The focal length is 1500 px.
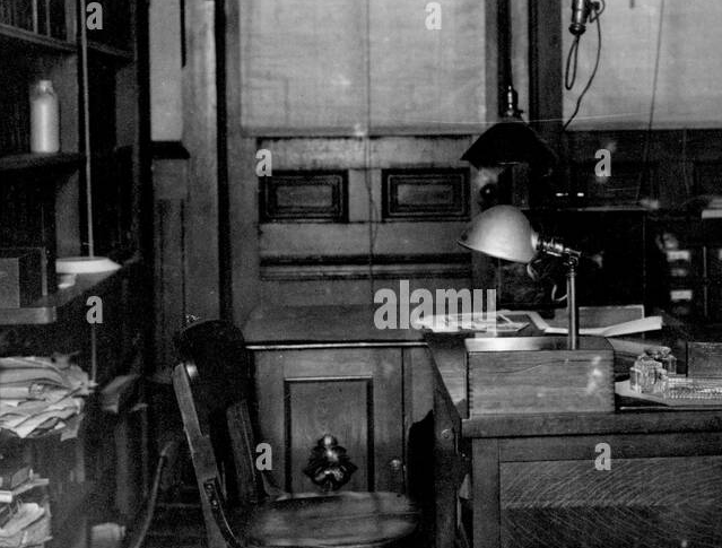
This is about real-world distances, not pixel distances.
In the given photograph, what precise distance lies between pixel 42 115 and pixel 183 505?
1.60 metres

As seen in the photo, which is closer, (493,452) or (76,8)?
(493,452)

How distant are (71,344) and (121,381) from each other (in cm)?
45

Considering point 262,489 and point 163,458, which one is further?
point 163,458

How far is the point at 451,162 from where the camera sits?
17.2 feet

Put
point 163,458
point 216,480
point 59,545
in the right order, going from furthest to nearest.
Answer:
point 163,458
point 59,545
point 216,480

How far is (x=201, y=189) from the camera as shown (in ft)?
17.1

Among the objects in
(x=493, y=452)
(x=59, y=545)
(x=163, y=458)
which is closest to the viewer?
(x=493, y=452)

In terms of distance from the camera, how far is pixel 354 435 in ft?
13.3

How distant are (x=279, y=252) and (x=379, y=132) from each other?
54cm

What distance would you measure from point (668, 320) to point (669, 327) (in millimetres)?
201

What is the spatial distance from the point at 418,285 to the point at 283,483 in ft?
4.68

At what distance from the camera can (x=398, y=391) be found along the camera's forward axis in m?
4.03

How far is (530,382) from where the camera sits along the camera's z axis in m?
2.62

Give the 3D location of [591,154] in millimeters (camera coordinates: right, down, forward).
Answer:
(801, -416, 5204)

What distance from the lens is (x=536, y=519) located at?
2.62m

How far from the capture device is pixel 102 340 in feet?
14.8

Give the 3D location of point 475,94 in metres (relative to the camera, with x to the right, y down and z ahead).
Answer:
(0.40, -0.62, 5.23)

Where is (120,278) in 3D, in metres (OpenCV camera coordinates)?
(-0.73, 0.02, 4.63)

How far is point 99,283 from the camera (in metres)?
4.10

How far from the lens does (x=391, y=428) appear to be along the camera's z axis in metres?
4.04

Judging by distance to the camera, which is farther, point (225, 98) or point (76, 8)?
point (225, 98)

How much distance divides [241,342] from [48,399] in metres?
0.49
